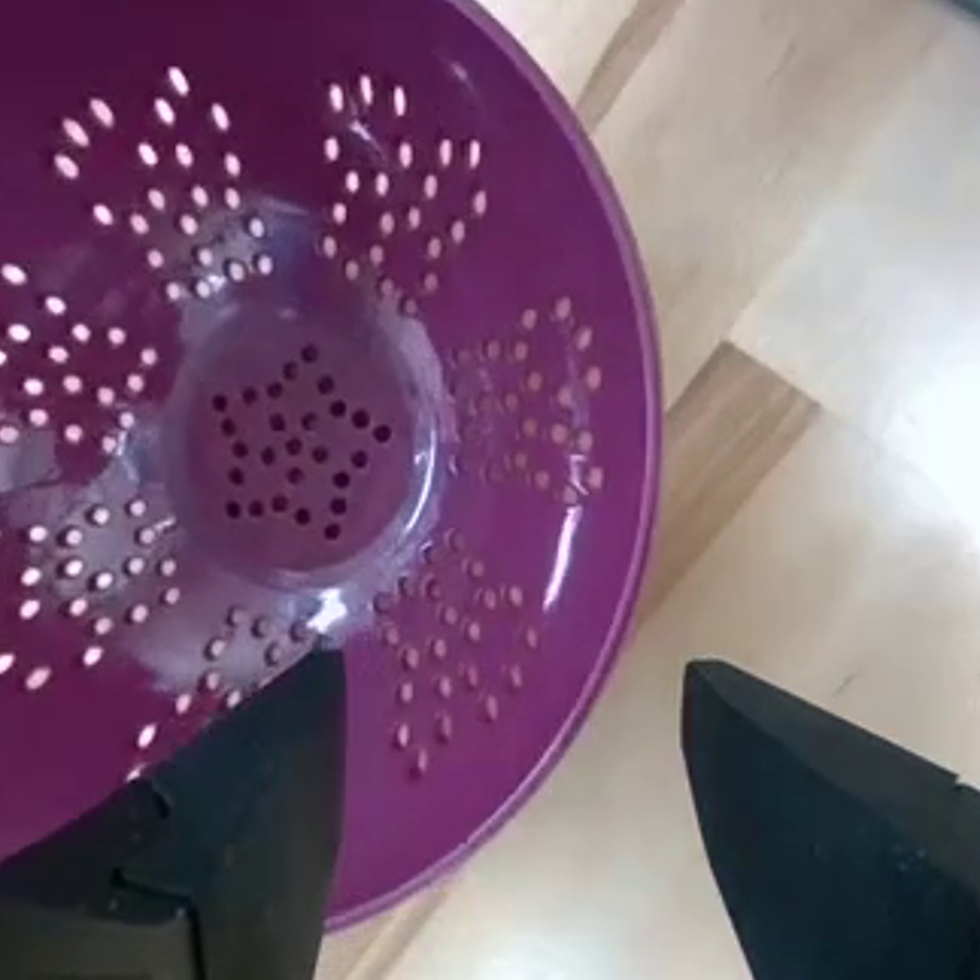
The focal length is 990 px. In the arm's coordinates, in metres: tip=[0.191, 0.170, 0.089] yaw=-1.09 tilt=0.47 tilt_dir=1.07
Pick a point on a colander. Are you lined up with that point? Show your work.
Colander: pixel (186, 359)
Going straight down, the gripper lands at: (600, 640)
Error right in the image ≈ -0.079 m
Error up in the image ≈ 0.057 m
Image right, in the arm's axes = (cos(yaw), sin(yaw)) = (cos(-1.09), sin(-1.09)) = (0.462, -0.887)
Image up, in the arm's axes = (-sin(yaw), cos(yaw)) = (0.887, 0.462)
Move = error right * image right + error up * image up = -0.079 * (0.462, -0.887) + 0.057 * (0.887, 0.462) = (0.014, 0.096) m
New position = tip + move = (0.191, 0.170) + (0.014, 0.096) = (0.205, 0.266) m
Distance to move = sqrt(0.014^2 + 0.096^2) = 0.097 m
Lined up (within 0.02 m)? 0.097 >= 0.02, so no
